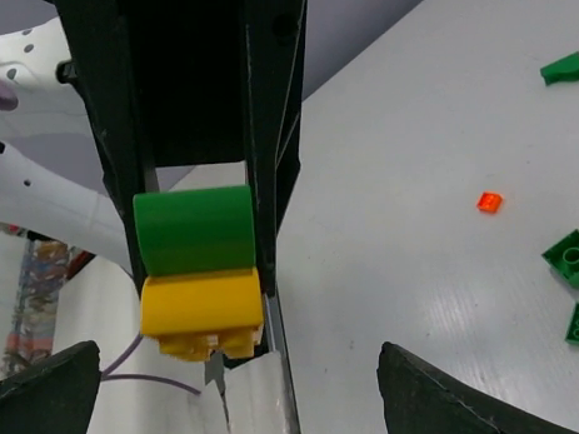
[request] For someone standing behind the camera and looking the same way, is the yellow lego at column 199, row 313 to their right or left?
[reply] Left
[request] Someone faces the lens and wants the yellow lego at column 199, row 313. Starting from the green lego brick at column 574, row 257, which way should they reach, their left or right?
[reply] Right
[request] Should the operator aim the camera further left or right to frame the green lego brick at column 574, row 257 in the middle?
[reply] Right
